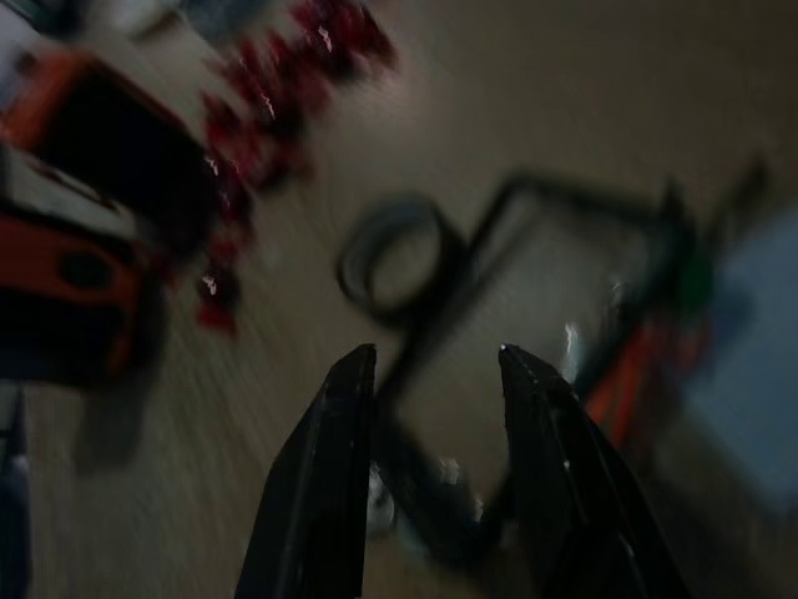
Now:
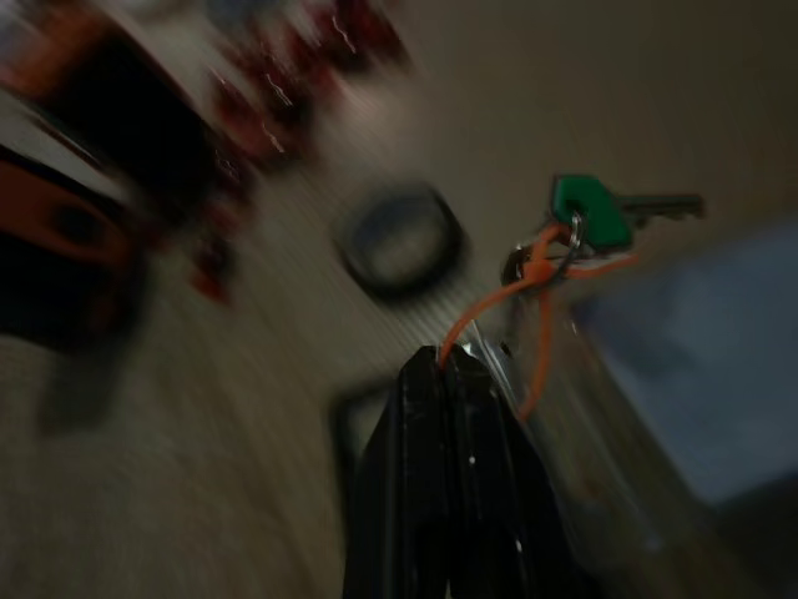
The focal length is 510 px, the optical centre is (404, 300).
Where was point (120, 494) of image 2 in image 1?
[152, 534]
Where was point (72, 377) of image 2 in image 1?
[102, 416]
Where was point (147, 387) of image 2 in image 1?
[168, 423]
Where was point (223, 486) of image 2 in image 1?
[244, 524]
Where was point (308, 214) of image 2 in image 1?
[306, 232]
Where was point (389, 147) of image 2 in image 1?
[381, 152]
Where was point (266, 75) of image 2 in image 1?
[255, 87]
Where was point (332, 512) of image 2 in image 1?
hidden
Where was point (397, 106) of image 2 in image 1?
[385, 106]
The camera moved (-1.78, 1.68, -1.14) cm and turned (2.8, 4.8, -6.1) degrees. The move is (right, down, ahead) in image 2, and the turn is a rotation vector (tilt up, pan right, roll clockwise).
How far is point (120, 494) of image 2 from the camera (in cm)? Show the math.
Match in image 1: (152, 534)
Lens distortion: small
Without the rotation = (152, 534) rotated by (-2.8, -4.8, 6.1) degrees = (62, 545)
Disparity in x = 62 - 120 = -58 px
Pixels from centre = 62 - 404 = -342 px
Depth = (focal length × move right - pixels from centre × move ahead) / disparity = (510 × (-1.78) - (-342) × (-1.14)) / (-58) = (-907.8 - 389.88) / (-58) = -1297.68 / (-58) = 22.4 cm
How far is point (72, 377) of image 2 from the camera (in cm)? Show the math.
Match in image 1: (102, 416)
Lens distortion: small
Without the rotation = (102, 416) rotated by (-2.8, -4.8, 6.1) degrees = (24, 412)
Disparity in x = 24 - 72 = -48 px
Pixels from centre = 24 - 404 = -380 px
Depth = (focal length × move right - pixels from centre × move ahead) / disparity = (510 × (-1.78) - (-380) × (-1.14)) / (-48) = (-907.8 - 433.2) / (-48) = -1341 / (-48) = 27.9 cm
